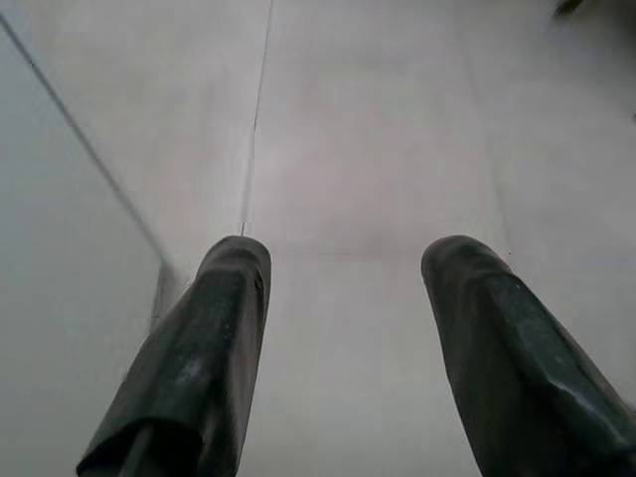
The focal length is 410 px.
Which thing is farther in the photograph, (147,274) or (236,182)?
(236,182)

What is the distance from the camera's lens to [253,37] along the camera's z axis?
3.407 feet

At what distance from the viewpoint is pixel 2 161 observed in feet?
1.000

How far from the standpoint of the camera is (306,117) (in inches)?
37.20

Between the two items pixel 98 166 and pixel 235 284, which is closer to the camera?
pixel 235 284

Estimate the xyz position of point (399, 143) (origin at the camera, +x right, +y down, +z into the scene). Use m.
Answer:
(0.181, -0.219, 0.935)

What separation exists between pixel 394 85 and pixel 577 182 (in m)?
0.491

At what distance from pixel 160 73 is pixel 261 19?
0.315 meters

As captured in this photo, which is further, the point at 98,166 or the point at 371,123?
the point at 371,123

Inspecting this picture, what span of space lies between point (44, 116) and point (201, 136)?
56.0cm

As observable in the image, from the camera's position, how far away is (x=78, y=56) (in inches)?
37.31

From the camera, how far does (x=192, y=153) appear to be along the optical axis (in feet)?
2.885

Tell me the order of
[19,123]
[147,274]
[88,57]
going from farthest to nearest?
1. [88,57]
2. [147,274]
3. [19,123]

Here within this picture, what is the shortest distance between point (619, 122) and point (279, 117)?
0.865m

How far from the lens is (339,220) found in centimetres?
84.8

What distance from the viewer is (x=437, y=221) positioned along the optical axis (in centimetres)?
86.3

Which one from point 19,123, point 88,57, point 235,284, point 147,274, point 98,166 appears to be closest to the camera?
point 235,284

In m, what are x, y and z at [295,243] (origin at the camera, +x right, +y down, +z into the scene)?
(-0.052, 0.012, 0.819)

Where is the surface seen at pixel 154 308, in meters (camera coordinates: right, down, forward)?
(-0.296, 0.125, 0.715)

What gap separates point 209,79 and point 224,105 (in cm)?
8.9

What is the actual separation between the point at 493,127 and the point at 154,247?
2.668 feet

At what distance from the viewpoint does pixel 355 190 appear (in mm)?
878

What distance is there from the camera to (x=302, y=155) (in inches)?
35.55
